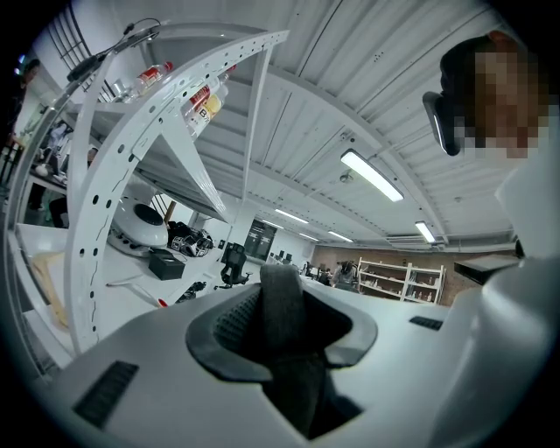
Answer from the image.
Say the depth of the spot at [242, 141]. 74.9 cm
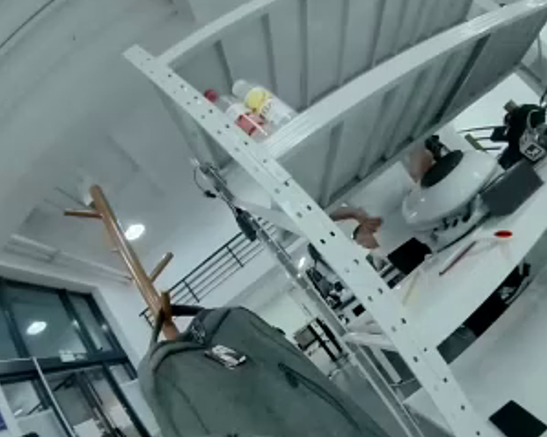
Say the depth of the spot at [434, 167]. 92.2 cm
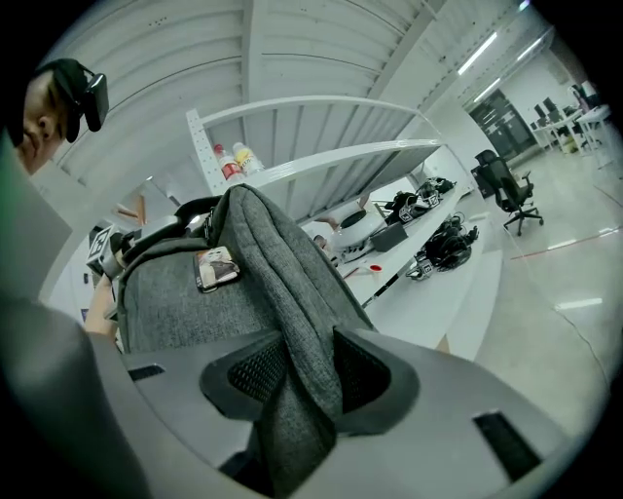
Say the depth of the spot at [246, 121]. 52.2 cm
